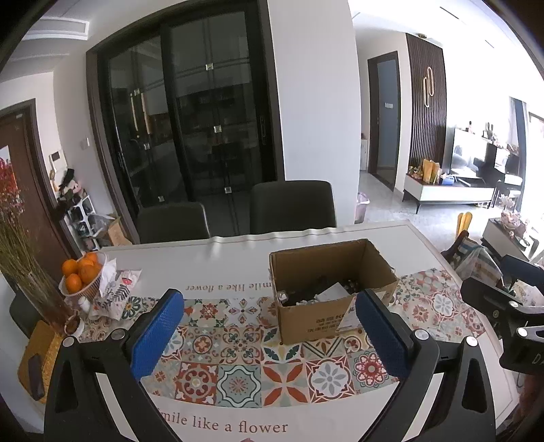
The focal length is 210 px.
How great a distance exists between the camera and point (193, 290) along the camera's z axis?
0.575 metres

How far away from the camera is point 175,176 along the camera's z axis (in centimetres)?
162.1

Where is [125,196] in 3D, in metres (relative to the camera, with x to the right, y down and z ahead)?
(-1.389, -0.335, 1.643)

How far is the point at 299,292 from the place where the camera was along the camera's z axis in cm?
51.0

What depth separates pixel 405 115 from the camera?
198.0 centimetres

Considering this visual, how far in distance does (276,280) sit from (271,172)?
48.39 inches

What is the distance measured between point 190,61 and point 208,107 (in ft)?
1.418

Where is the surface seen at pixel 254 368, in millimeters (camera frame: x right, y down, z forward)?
(-32, 288, 372)

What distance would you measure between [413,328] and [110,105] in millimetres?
2353

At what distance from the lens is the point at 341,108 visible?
1241 mm

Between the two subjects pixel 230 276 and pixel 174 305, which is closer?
pixel 174 305

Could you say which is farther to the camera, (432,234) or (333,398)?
(432,234)

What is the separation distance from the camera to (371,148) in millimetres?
3226

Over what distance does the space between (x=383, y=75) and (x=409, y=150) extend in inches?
63.28

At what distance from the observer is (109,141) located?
52.41 inches

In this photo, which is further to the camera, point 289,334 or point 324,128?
point 324,128

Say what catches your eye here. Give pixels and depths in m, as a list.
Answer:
- open cardboard box (320, 316): 0.354 m

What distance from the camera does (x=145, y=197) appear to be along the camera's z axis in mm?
1752
